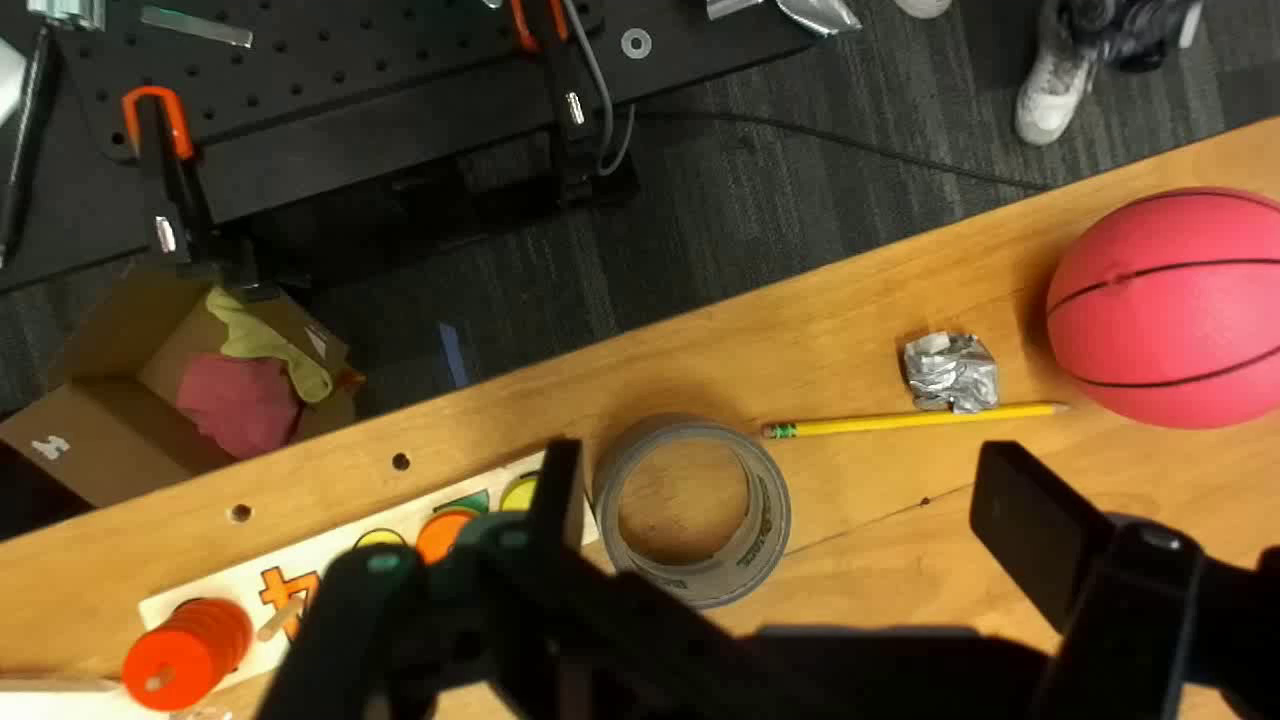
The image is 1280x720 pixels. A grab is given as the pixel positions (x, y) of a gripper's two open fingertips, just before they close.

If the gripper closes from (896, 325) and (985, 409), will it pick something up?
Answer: Yes

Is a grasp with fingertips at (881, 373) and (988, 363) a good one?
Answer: Yes

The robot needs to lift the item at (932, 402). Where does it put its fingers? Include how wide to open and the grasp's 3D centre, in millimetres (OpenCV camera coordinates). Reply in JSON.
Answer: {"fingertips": [[884, 418], [993, 328]], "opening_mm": 80, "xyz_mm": [163, 5, 405]}

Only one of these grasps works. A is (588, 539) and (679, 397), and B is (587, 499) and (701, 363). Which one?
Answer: A

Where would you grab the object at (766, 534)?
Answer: [[717, 467], [759, 424]]

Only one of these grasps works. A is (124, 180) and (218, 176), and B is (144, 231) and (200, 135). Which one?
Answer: A

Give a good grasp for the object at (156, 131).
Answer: [[137, 188], [207, 173]]

